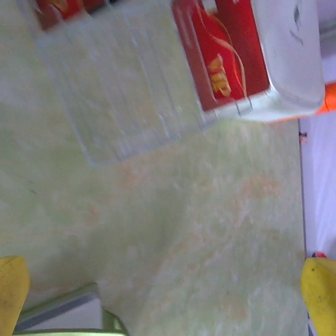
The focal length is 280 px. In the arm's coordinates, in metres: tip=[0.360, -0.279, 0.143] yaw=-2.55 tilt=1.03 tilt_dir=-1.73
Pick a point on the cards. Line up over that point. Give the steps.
Cards: pixel (62, 10)
Where the gripper would land: (18, 232)
Gap right in the picture ≈ 0.004 m
Gap up in the picture ≈ 0.151 m
Picture right, in the arm's axes = (cos(yaw), sin(yaw)) = (cos(-2.55), sin(-2.55)) = (-0.830, -0.558)
Picture up, in the arm's axes = (-sin(yaw), cos(yaw)) = (0.558, -0.830)
Move = gap right * picture right + gap up * picture up = 0.004 * (-0.830, -0.558) + 0.151 * (0.558, -0.830) = (0.081, -0.128) m
Target = tip + move = (0.360, -0.279) + (0.081, -0.128) = (0.441, -0.407) m
Distance to move = sqrt(0.081^2 + (-0.128)^2) = 0.151 m
Lined up before moving (within 0.02 m)? 0.151 >= 0.02, so no
